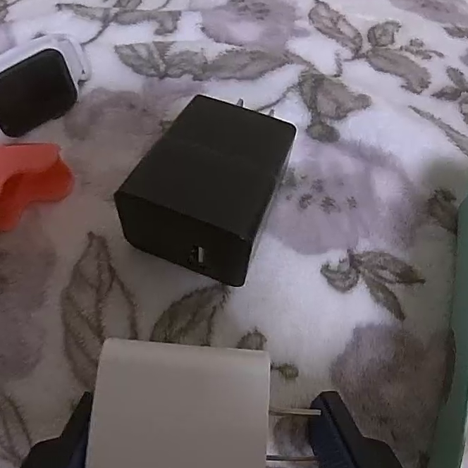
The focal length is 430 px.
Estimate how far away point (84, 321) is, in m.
0.134
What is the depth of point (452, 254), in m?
0.139
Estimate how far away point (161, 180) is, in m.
0.119
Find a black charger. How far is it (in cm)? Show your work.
Position in the image: (195, 202)
Endpoints: (139, 160), (268, 207)
Apparent span = sqrt((268 - 139)^2 + (207 - 160)^2) = 137 px
Real span: about 4.0 cm
Distance = focal length * real span / apparent span = 430 * 4.0 / 137 = 12.6 cm
